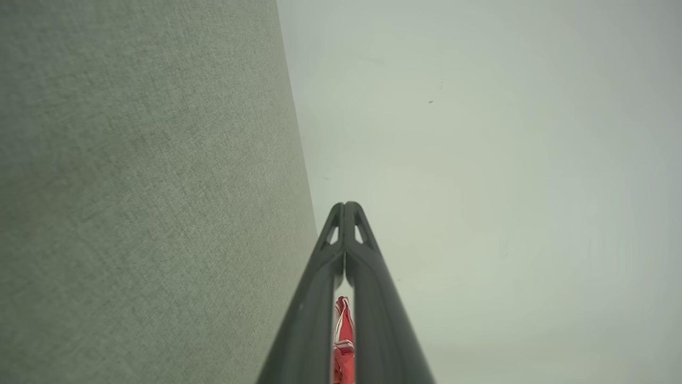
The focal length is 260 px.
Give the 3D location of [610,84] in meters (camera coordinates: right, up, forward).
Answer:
(0.452, 0.201, 0.410)

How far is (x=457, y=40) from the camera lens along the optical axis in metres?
0.42

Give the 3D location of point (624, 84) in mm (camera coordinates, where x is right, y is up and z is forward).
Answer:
(474, 201, 406)

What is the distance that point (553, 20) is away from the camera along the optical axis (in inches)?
15.29

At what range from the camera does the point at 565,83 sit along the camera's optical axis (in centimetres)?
42.0

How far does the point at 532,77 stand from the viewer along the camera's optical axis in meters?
0.43

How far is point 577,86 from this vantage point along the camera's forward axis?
1.373ft

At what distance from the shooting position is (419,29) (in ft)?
1.39

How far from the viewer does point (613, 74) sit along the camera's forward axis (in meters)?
0.40

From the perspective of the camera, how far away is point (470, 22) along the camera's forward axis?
1.333 feet
